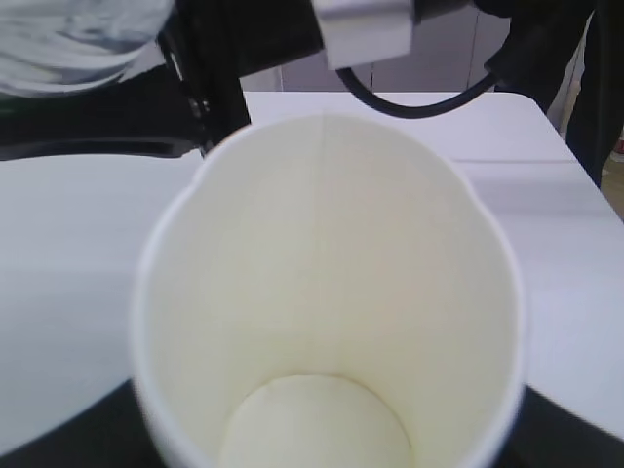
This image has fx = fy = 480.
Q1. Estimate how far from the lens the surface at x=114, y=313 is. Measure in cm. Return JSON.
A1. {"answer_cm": 26}

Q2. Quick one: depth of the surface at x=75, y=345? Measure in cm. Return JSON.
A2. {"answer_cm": 24}

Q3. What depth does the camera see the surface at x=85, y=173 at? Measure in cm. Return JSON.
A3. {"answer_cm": 40}

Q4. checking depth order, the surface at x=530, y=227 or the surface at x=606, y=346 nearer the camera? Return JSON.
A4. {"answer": "surface at x=606, y=346"}

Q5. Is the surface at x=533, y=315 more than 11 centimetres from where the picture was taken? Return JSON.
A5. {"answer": true}

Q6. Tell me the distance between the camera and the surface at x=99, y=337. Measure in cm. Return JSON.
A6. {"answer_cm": 25}

